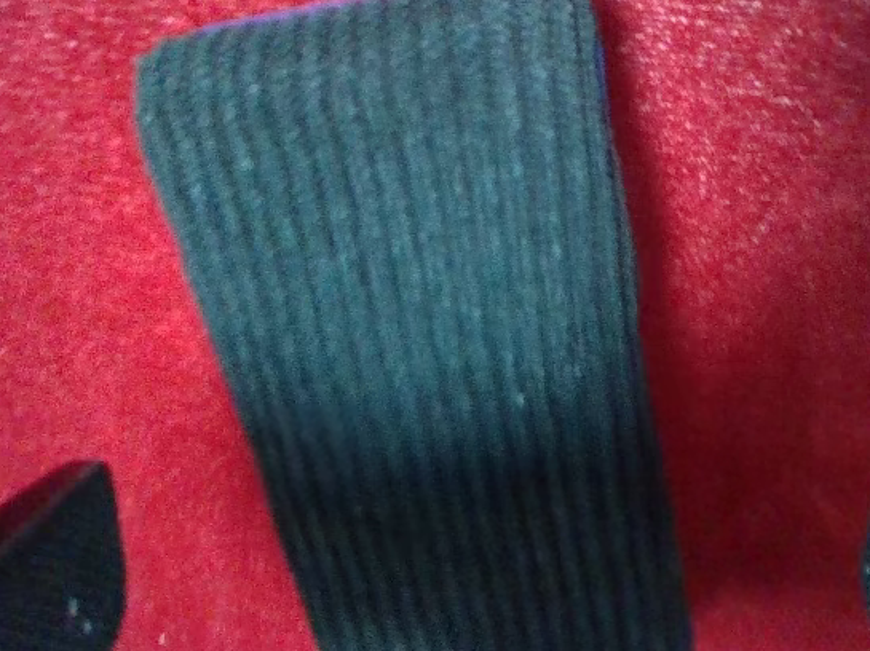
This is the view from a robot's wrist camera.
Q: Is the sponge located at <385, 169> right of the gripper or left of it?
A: left
